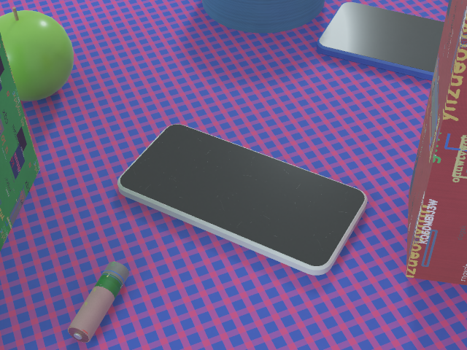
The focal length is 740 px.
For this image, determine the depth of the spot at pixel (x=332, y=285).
About 44 centimeters

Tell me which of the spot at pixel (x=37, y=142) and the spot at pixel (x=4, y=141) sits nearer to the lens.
The spot at pixel (x=4, y=141)

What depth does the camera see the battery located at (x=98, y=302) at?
About 42 centimeters

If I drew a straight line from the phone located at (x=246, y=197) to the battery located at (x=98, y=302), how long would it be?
About 12 centimeters

